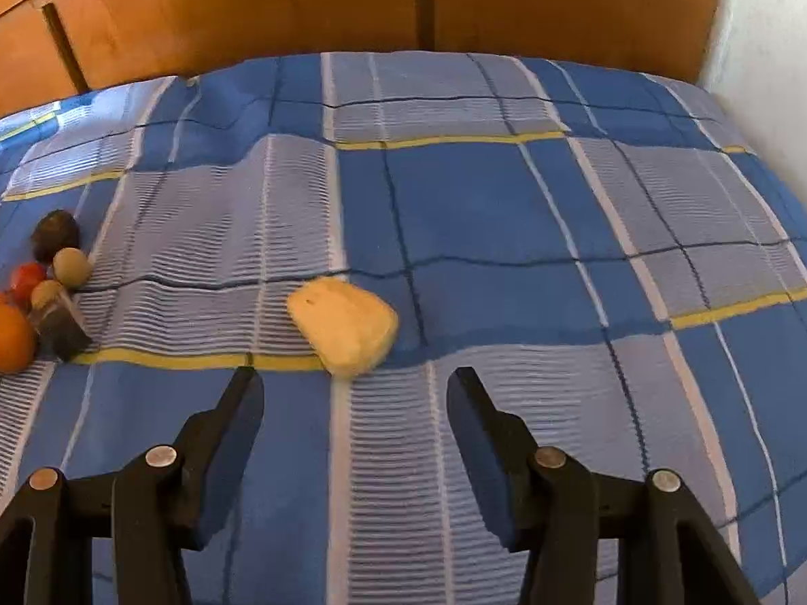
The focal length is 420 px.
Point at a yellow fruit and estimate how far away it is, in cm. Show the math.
Location: (349, 327)
Endpoints: (311, 345), (379, 298)
Span in pixels = √((379 - 311)² + (345 - 298)²) = 83 px
Real span ≈ 3.5 cm
Distance from the camera = focal length × real span / span in pixels = 420 × 3.5 / 83 = 17.7 cm
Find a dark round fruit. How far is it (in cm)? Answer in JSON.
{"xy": [58, 232], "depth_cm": 23.5}
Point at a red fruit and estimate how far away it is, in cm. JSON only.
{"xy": [28, 275], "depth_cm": 21.0}
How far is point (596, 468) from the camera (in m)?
0.134
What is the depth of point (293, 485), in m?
0.145
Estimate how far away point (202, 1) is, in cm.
33.0
